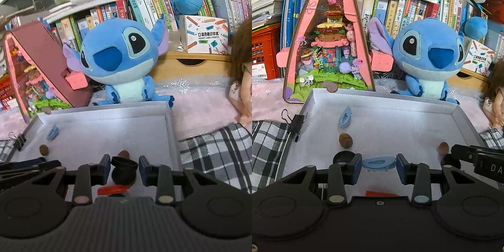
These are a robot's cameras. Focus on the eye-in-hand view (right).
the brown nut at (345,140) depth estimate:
187mm
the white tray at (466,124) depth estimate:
252mm
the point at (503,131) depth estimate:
307mm
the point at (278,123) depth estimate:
194mm
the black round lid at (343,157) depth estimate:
176mm
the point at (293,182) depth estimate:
73mm
